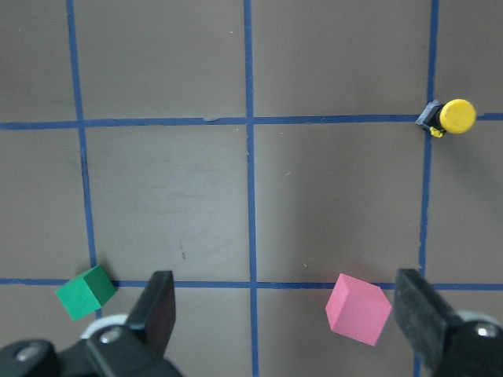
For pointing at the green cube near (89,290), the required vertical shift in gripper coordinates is down.
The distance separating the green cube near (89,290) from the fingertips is 43.7 centimetres.
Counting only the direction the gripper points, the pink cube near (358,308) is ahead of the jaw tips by 28.4 centimetres.
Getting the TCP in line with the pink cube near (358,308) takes 11.1 centimetres to the right and 17.8 centimetres down.
